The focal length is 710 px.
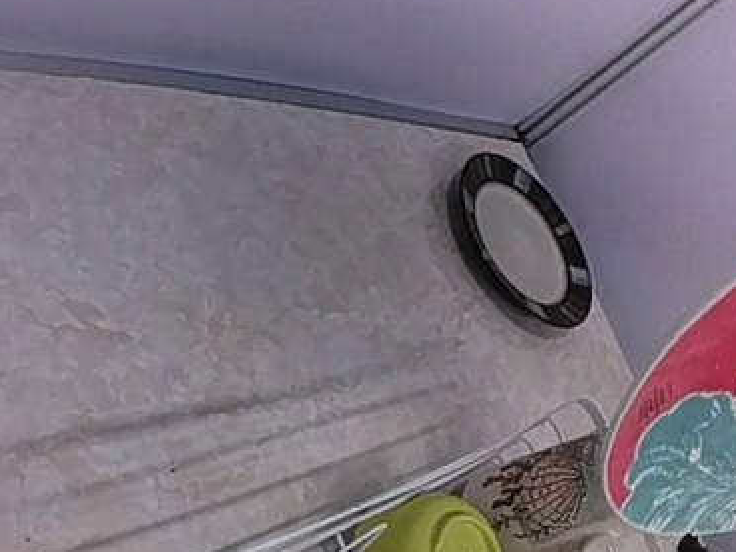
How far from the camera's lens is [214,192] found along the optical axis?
542 millimetres

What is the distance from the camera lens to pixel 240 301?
0.506 m

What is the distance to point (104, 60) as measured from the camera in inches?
21.69

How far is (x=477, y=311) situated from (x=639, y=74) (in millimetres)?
456

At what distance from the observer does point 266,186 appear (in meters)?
0.582

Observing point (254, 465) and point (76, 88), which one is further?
point (76, 88)

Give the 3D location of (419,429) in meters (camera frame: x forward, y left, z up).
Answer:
(0.560, -0.042, -0.124)

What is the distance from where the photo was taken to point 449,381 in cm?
61.3

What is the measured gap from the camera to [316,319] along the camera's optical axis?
21.51 inches

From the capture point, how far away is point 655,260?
0.895m

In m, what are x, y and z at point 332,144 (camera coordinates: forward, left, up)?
(0.669, 0.034, 0.126)

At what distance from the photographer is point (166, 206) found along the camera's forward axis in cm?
50.3

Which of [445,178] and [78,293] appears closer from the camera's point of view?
[78,293]

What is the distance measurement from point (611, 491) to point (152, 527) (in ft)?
0.836

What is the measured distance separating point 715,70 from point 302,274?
0.626m

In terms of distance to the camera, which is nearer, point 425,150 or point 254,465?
point 254,465

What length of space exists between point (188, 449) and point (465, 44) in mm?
543

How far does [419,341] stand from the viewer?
614mm

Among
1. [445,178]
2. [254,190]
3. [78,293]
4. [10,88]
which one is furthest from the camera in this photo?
[445,178]

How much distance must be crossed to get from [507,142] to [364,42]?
316 millimetres

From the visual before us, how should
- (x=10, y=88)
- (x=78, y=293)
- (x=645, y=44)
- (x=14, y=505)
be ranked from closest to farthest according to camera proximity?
(x=14, y=505) < (x=78, y=293) < (x=10, y=88) < (x=645, y=44)

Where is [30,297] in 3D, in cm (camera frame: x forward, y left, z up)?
(39.9, 20.6, -1.4)

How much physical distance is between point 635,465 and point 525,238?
55.2cm
